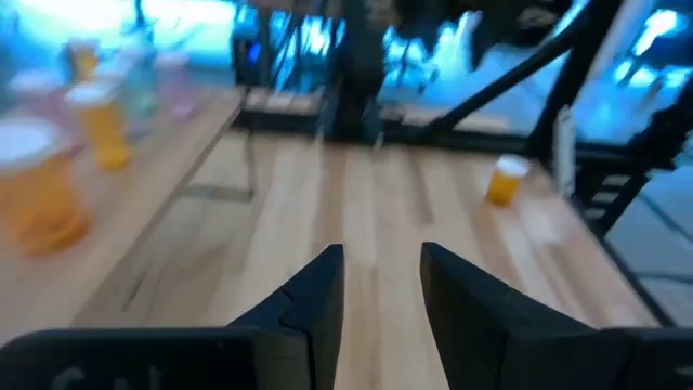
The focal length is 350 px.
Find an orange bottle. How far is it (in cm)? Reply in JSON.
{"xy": [44, 216], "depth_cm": 19.6}
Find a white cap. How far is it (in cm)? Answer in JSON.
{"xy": [513, 166], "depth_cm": 51.3}
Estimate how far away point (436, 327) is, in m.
0.091
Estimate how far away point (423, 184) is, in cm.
56.8
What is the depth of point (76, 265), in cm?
20.1
